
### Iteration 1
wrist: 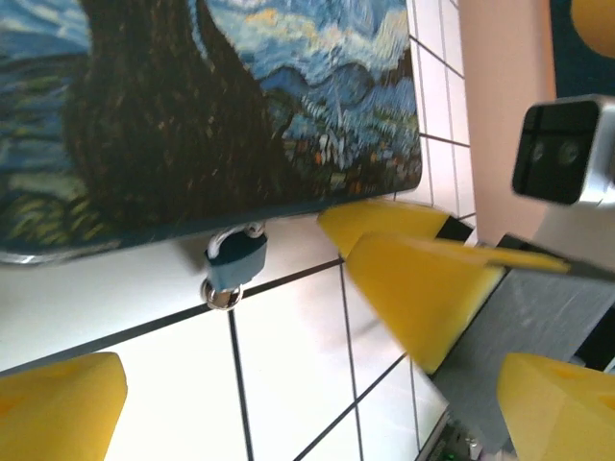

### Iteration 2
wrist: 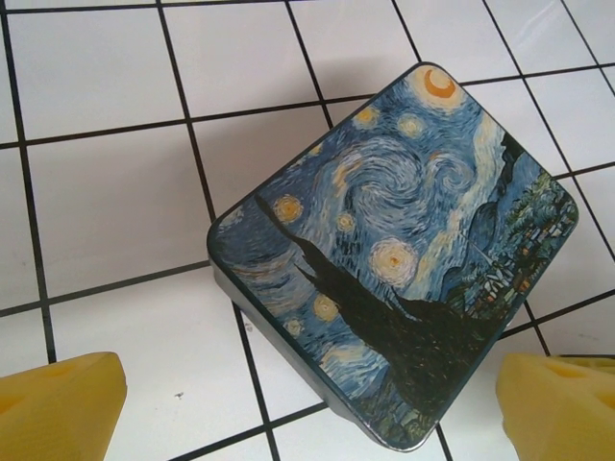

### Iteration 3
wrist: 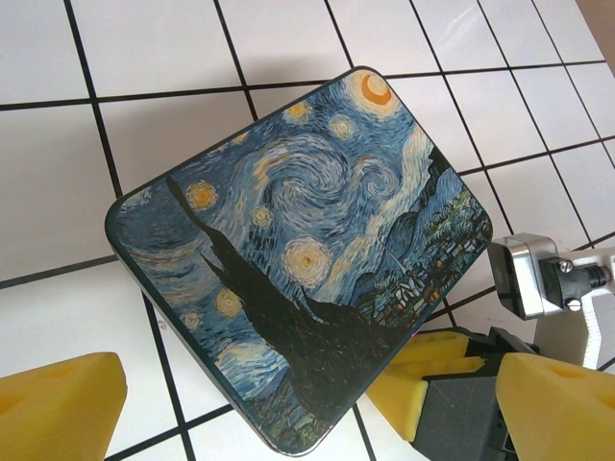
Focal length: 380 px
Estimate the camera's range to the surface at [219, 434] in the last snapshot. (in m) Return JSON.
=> {"result_m": 0.208}
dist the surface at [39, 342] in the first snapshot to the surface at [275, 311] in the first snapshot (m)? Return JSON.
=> {"result_m": 0.108}
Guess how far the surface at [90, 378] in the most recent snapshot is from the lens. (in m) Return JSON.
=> {"result_m": 0.081}
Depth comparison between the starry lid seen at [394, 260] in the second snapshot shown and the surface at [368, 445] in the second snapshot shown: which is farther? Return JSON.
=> {"result": "surface at [368, 445] in the second snapshot shown"}
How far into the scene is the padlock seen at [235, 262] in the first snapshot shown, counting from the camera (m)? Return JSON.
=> {"result_m": 0.149}
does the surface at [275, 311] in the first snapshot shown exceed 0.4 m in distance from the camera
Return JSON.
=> {"result": false}
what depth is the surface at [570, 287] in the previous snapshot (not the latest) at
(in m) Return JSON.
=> {"result_m": 0.286}
